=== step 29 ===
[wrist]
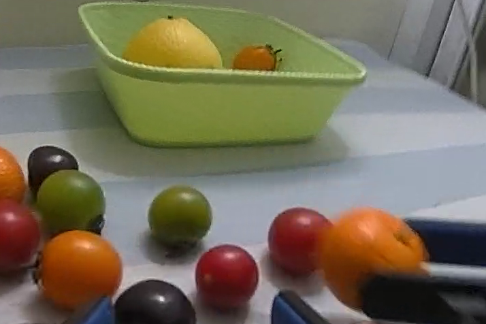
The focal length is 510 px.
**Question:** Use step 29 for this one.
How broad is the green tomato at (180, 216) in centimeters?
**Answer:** 2.7

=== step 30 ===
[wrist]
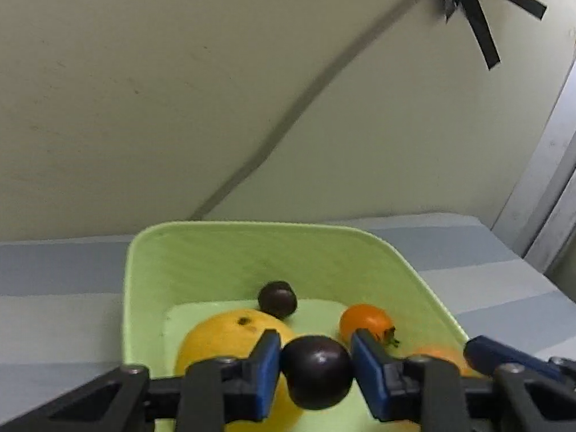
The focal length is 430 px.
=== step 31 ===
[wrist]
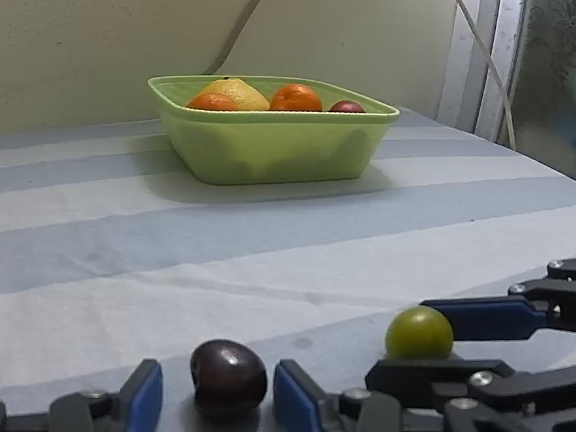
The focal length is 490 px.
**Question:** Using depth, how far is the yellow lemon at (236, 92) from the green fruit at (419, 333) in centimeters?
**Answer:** 22.6

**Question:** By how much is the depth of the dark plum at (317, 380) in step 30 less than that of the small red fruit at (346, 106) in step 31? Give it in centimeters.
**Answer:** 19.6

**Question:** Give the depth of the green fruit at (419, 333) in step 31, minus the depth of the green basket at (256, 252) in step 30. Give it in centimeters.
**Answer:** -10.2

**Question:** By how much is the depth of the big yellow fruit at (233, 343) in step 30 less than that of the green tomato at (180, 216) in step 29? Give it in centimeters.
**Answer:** 4.6

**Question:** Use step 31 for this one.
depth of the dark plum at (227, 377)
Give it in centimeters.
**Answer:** 14.6

